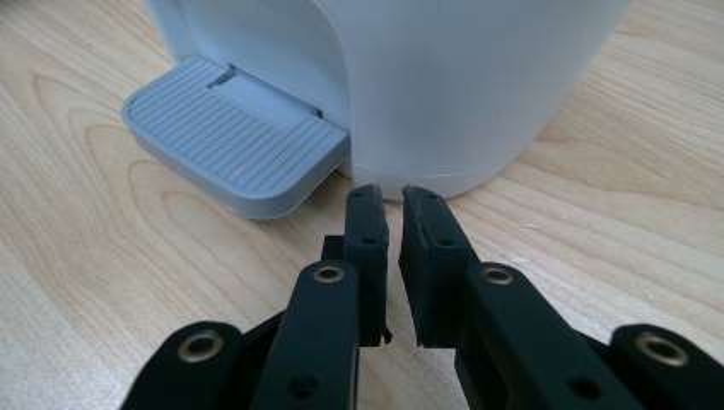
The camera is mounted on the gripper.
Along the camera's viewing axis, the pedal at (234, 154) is 11.2 cm out.
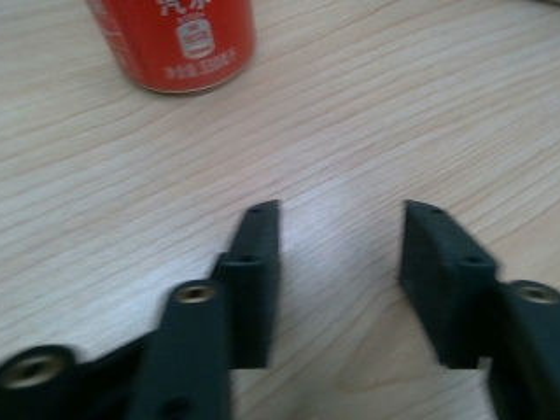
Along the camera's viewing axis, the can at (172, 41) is 12.7 cm out.
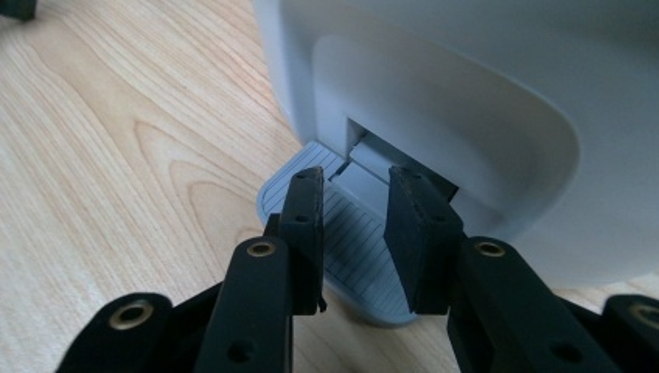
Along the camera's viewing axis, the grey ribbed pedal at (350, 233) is 9.9 cm out.
